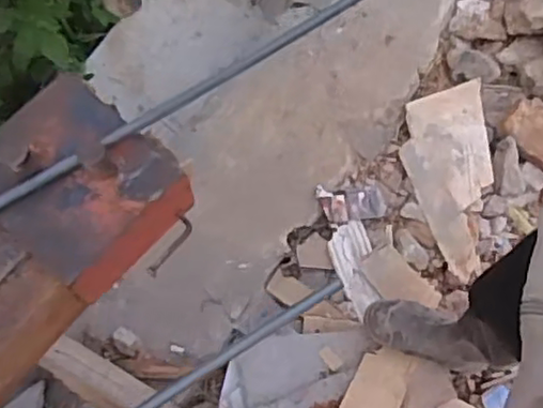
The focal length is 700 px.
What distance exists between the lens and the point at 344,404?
1.26m

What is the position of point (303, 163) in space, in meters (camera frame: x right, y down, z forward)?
(0.066, -0.083, 1.443)

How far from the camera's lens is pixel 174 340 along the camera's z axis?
1343 mm

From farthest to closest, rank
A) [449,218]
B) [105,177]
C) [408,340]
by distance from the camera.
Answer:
[449,218]
[408,340]
[105,177]

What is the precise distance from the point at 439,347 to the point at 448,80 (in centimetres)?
59.2

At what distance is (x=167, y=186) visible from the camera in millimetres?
395

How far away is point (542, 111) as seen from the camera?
1.42 metres

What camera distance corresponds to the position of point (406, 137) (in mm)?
1479

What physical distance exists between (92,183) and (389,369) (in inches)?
39.89

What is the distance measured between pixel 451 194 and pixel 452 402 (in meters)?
0.42

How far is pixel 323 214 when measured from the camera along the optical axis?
1.43 meters

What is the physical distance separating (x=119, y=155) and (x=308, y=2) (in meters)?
1.27

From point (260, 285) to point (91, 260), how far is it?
3.327 feet

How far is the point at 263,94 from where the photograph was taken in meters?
1.50

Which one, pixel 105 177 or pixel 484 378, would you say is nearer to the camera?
pixel 105 177

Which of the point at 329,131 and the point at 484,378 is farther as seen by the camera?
the point at 329,131

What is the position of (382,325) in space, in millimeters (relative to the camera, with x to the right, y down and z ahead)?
(208, 227, 1290)

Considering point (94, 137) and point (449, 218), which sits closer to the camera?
point (94, 137)

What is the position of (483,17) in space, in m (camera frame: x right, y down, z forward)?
(0.472, -0.411, 1.555)

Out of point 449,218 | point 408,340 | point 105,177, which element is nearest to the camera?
point 105,177

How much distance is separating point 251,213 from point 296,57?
37.5 centimetres

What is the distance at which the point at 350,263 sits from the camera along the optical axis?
1396mm

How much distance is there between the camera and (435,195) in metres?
1.43
